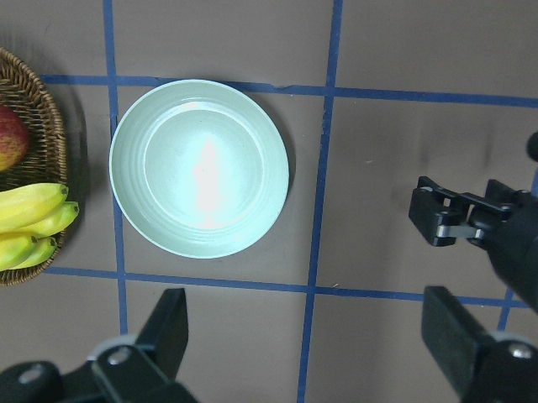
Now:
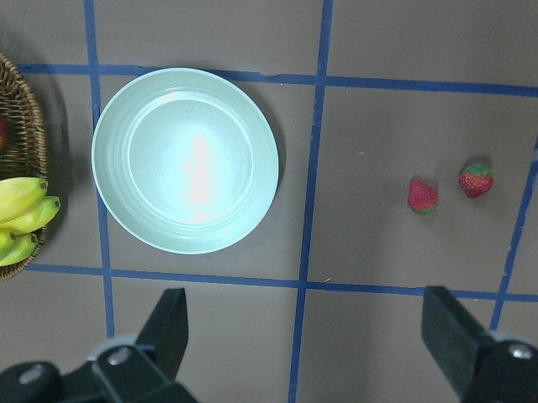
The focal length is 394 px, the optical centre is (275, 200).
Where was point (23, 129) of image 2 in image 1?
[44, 137]
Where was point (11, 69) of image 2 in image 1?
[34, 80]
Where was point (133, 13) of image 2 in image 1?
[150, 27]
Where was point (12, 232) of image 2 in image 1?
[33, 236]
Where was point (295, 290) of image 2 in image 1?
[304, 295]
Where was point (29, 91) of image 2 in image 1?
[50, 101]
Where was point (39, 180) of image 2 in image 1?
[61, 186]
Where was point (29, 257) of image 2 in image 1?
[48, 260]
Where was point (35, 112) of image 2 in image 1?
[57, 120]
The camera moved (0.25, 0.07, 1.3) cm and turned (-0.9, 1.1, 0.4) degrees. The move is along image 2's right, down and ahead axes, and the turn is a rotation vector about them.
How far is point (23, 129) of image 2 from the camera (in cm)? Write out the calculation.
Match in image 1: (44, 137)
Lens distortion: small
Corrected for the turn = (44, 137) rotated by (0.9, -1.1, -0.4) degrees = (33, 132)
Disparity in x = 33 − 23 = 10 px
Pixels from centre = 33 − 275 = -242 px
Depth = (focal length × move right − pixels from centre × move ahead) / disparity = (394 × 0.25 − (-242) × 1.3) / 10 = (98.5 − (-314.6)) / 10 = 413.1 / 10 = 41.3 cm
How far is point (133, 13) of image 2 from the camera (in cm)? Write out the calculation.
Match in image 1: (150, 27)
Lens distortion: small
Corrected for the turn = (150, 27) rotated by (0.9, -1.1, -0.4) degrees = (139, 19)
Disparity in x = 139 − 133 = 6 px, too small to triangulate
Depth ≈ 39.4 cm
